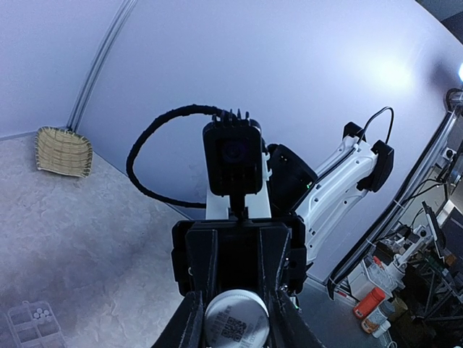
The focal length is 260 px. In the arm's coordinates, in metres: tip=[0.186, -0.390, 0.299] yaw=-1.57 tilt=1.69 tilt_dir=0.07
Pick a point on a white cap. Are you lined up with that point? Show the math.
White cap: at (236, 313)
Spot straight below the gripper: below the image
Error right in the image ~ -0.004 m
Error up in the image ~ -0.014 m, ignoring height (the point only appears above the landing spot because of the viewpoint)
Image right, in the arm's axes = (cos(yaw), sin(yaw)) = (cos(-1.57), sin(-1.57)) = (0.001, -1.000)
Image up, in the arm's axes = (-sin(yaw), cos(yaw)) = (1.000, 0.001)
Move = error right * image right + error up * image up = -0.004 * (0.001, -1.000) + (-0.014) * (1.000, 0.001) = (-0.014, 0.004) m
Goal = tip + move = (0.186, -0.390) + (-0.014, 0.004) = (0.172, -0.386) m
Length of the move = sqrt((-0.014)**2 + 0.004**2) = 0.015 m
Lined up (within 0.02 m)? 0.015 < 0.02, so yes
